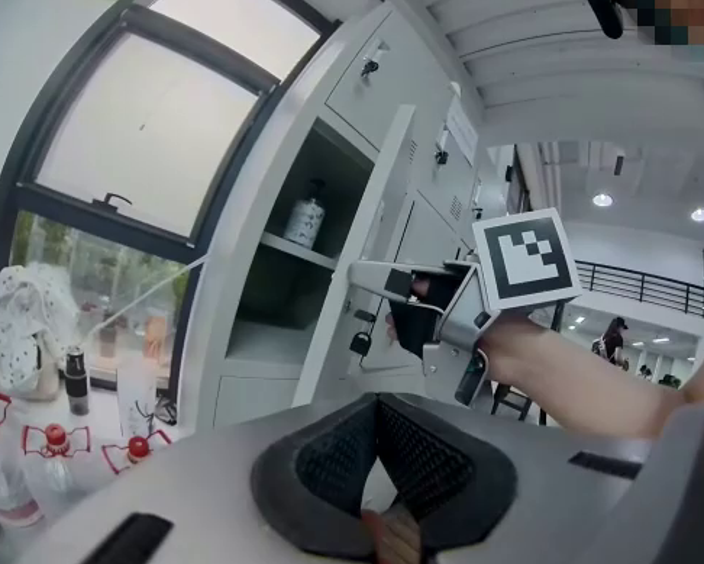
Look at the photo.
Okay, how far behind the spot at pixel 448,122 does the spot at pixel 493,199 sit (inches)? No need to be exact.
=> roughly 11in
How far is the spot at pixel 194,370 from me, looking through this camera (inches)? No need to be exact.
=> roughly 13in
Which one's further back, the spot at pixel 254,219 or the spot at pixel 517,119?
=> the spot at pixel 517,119
